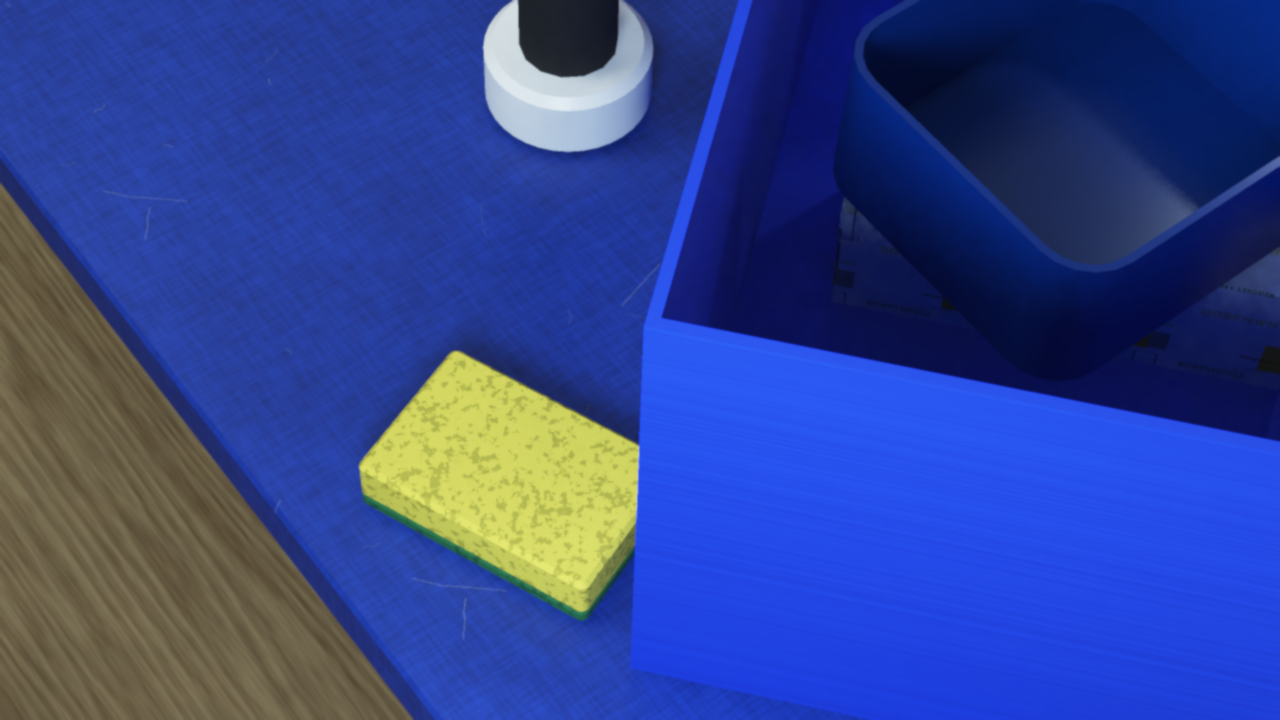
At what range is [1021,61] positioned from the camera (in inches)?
42.69

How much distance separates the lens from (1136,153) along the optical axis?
3.478 feet

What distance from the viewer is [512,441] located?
3.424 ft

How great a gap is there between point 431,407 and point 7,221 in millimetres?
1374

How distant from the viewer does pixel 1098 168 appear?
1.05 m

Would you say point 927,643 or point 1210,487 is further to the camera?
point 927,643

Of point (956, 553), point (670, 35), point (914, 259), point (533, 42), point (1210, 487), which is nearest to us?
point (1210, 487)

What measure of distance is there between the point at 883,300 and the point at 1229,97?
0.16 m

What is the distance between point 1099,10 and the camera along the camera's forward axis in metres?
1.10

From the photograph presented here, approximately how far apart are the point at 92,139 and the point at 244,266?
10.2 centimetres

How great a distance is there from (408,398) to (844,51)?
0.892ft

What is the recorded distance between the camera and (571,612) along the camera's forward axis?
1.02 m

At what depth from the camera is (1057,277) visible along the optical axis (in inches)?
37.36

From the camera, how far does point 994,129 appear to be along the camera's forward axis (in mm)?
1063

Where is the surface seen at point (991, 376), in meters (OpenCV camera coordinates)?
(0.147, 0.007, 1.097)

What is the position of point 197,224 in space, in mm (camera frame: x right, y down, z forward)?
(-192, -59, 1139)

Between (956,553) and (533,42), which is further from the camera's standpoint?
(533,42)

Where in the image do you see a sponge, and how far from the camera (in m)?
(510, 483), 1.032 m
